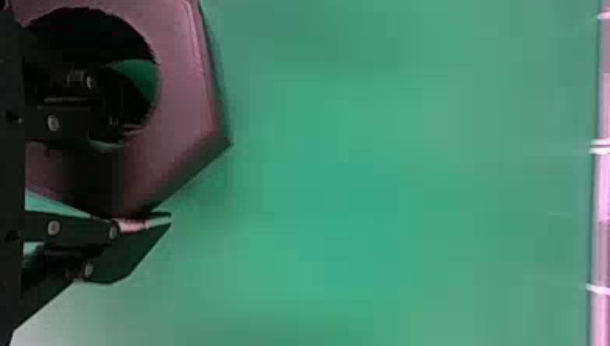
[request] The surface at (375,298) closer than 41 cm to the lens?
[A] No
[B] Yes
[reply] [B]
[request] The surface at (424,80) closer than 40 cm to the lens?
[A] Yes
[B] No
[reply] [A]
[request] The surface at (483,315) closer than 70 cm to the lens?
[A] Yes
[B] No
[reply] [A]
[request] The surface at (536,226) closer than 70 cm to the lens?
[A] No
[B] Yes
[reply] [B]
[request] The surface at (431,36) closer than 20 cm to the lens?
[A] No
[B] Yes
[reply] [A]
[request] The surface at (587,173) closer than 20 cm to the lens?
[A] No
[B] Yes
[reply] [A]
